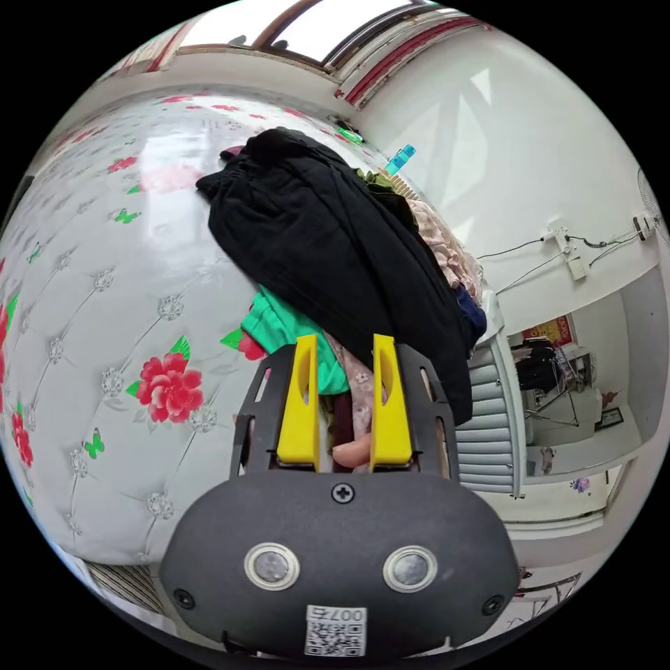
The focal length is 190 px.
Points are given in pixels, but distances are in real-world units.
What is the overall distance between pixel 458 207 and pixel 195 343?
5.314ft

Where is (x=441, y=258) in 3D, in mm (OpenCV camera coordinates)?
(402, -311, 641)

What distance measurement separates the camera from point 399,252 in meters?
0.355

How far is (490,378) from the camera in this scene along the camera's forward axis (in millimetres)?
1162

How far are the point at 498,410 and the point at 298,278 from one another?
65.88 inches

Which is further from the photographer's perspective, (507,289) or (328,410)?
(507,289)

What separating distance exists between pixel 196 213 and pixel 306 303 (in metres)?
0.332

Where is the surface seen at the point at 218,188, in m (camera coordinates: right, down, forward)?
(-0.265, -0.345, 0.315)

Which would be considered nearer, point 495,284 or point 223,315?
point 223,315

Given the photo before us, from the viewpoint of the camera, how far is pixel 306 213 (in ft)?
1.125

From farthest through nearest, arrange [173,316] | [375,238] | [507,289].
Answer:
[507,289], [375,238], [173,316]

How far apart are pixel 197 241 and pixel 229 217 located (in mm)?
86

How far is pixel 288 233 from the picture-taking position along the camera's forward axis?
1.098ft

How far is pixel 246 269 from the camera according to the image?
0.329m

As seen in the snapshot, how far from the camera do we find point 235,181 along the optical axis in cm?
32.6

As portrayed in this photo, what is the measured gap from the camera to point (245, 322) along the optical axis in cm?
30.5

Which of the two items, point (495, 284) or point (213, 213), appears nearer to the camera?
point (213, 213)

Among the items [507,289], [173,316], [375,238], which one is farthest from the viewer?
[507,289]

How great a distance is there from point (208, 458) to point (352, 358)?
0.871 feet

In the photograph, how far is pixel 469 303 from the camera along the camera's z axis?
2.155ft

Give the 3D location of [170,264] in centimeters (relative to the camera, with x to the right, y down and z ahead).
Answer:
(-29.6, -13.6, 26.0)

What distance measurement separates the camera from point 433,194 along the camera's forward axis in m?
1.112

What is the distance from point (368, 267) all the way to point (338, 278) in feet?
0.204
